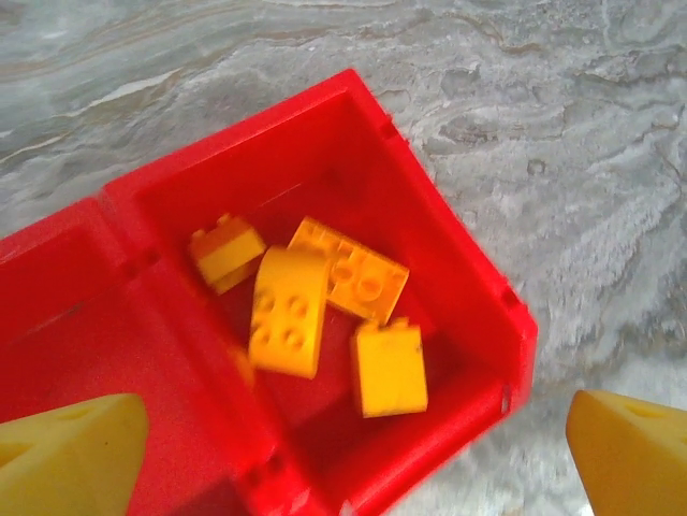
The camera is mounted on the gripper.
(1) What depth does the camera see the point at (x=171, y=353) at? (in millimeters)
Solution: 151 mm
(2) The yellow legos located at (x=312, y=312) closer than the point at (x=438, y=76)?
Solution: Yes
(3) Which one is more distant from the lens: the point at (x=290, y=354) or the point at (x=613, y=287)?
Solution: The point at (x=613, y=287)
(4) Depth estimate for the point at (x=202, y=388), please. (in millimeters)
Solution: 149 mm
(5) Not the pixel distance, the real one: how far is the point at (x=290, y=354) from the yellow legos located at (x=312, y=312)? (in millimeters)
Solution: 23 mm
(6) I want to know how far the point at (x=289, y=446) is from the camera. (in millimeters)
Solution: 162 mm
